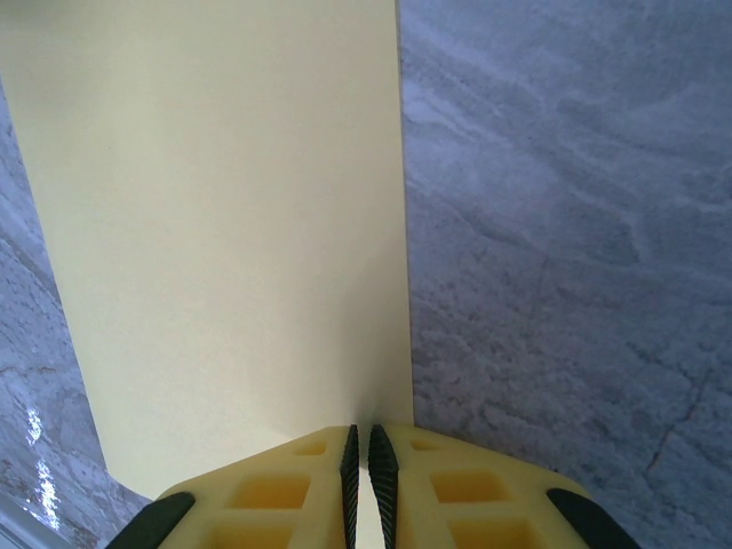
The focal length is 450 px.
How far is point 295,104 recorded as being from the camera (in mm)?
74

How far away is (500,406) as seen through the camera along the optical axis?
0.078m

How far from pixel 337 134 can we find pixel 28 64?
76 mm

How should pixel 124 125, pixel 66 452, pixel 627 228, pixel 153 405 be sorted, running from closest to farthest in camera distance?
pixel 627 228
pixel 124 125
pixel 153 405
pixel 66 452

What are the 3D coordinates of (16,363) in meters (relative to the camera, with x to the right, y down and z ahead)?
(-0.115, 0.029, 0.145)

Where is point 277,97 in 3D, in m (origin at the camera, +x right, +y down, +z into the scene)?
(-0.015, -0.030, 0.075)

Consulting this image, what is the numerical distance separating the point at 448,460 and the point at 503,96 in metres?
0.056

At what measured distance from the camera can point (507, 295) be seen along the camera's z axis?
7.1 centimetres

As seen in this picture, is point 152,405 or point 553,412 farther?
point 152,405

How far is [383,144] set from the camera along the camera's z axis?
2.79 inches

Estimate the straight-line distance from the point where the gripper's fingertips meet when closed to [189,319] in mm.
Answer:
50

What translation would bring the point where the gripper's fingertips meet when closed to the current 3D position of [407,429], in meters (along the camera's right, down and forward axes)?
(0.007, -0.006, -0.009)

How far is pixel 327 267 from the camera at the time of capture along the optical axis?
0.082 metres

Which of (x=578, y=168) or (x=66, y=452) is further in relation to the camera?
(x=66, y=452)

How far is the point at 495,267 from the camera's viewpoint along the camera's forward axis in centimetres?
7.1

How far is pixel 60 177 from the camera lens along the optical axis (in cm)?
10.4

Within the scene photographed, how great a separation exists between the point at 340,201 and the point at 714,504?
0.076m

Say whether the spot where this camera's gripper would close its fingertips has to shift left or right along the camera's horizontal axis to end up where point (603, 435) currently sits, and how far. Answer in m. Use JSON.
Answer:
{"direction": "right", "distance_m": 0.038}

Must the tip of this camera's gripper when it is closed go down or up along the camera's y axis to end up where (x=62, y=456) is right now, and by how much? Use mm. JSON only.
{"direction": "down", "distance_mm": 28}

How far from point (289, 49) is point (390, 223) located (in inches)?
1.27

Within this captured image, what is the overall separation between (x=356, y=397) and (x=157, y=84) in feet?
0.236

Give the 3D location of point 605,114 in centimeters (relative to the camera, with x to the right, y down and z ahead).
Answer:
(3.1, -2.1, 5.8)

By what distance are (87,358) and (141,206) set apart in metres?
0.057

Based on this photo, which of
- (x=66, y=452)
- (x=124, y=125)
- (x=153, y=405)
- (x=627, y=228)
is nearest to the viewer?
(x=627, y=228)

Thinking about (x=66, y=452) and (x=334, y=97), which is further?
(x=66, y=452)

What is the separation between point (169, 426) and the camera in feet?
0.394

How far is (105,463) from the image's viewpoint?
14.3 centimetres
